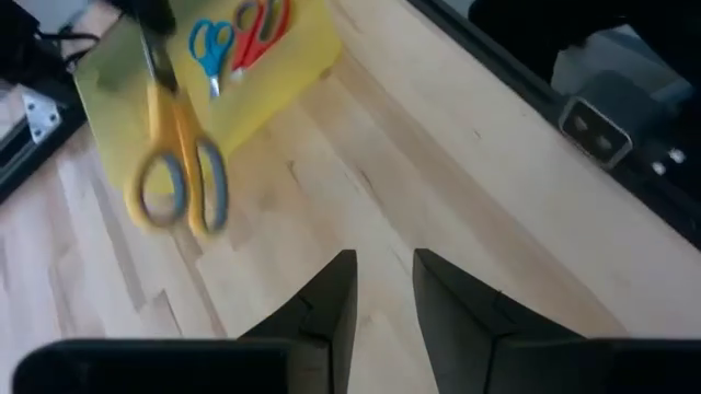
**How much lateral travel brings the tool tip in line with the red scissors at 252,34?
Options: 121 mm right | 121 mm left**
121 mm left

**Going by the picture from the wrist, should the gripper shift up or shift down to point at the red scissors at 252,34?
Options: down | up**
up

**From the camera's perspective on the wrist, up or down to point at the blue scissors at 217,48?
Options: up | down**
up

**Please report the distance between the lens and the blue scissors at 217,48.
Options: 398 mm | 665 mm**
398 mm

